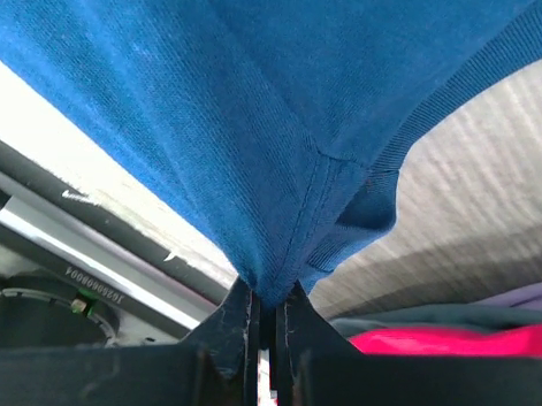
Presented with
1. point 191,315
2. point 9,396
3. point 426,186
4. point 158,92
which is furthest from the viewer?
point 191,315

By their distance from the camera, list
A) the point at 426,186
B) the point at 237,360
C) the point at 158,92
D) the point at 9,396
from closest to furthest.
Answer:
1. the point at 9,396
2. the point at 237,360
3. the point at 158,92
4. the point at 426,186

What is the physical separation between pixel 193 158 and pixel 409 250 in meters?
0.108

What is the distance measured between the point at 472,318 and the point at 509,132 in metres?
0.090

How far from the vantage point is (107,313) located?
0.801 ft

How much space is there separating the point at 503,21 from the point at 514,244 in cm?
9.8

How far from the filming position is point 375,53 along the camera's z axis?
0.125 metres

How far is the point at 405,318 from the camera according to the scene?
209mm

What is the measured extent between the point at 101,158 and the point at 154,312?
119 mm

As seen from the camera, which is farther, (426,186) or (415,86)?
(426,186)

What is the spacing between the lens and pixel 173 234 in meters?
0.201

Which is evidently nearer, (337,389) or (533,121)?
(337,389)

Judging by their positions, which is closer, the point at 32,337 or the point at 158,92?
the point at 158,92

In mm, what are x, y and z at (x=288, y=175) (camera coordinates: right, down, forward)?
(5, -8, 133)

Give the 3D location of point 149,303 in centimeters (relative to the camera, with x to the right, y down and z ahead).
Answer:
(-6.9, 5.6, 25.2)

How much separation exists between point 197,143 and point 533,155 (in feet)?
0.358

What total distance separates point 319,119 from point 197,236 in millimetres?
90

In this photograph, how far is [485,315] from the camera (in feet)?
0.625

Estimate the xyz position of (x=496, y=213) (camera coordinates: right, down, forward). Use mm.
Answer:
(85, 4, 168)

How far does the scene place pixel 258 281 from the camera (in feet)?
0.405

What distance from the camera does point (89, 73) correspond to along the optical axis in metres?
0.125

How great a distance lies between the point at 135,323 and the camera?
0.870 ft

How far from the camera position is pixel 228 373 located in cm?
6.4
